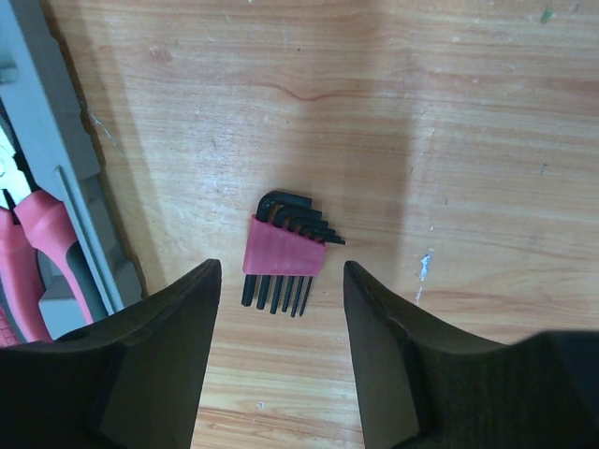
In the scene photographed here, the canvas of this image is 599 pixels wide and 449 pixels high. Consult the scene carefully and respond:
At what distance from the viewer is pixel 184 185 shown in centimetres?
16.5

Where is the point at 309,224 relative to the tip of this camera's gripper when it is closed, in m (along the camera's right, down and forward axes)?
(0.012, -0.018, 0.013)

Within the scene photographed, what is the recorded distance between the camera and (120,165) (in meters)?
0.166

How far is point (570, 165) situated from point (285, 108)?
11.4 centimetres

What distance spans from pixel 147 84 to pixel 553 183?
0.560 feet

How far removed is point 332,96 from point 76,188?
0.110m

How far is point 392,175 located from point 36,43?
5.71 inches

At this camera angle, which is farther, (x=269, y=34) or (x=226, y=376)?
(x=226, y=376)

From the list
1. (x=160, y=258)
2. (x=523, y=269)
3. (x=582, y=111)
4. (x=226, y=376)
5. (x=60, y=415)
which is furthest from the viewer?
(x=226, y=376)

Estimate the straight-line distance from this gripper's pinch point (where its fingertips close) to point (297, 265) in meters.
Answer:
0.017

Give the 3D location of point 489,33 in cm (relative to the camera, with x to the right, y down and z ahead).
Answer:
(6.9, -6.7, 12.9)

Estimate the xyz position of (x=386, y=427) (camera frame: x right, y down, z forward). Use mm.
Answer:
(20, 46, 81)

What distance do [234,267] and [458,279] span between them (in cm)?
10.5

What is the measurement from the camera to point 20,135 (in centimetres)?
14.4

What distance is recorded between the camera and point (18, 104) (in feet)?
0.456

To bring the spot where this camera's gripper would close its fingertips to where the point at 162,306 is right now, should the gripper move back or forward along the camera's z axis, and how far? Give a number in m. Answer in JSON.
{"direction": "back", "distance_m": 0.055}

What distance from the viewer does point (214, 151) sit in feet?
0.517

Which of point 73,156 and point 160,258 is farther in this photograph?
point 160,258

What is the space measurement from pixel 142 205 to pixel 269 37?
94 millimetres

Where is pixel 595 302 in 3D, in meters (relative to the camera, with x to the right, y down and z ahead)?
(0.133, 0.036, 0.161)

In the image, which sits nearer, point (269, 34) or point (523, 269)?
point (269, 34)

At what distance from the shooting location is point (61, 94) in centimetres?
14.2

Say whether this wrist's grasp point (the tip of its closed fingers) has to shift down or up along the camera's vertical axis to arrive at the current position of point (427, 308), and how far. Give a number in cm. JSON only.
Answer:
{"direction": "down", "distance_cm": 2.2}

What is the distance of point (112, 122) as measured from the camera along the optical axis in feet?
0.520

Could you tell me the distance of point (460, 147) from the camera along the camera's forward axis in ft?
0.473

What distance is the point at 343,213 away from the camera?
0.161 m

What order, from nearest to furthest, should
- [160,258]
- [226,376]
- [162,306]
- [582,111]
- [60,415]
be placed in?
[60,415]
[162,306]
[582,111]
[160,258]
[226,376]
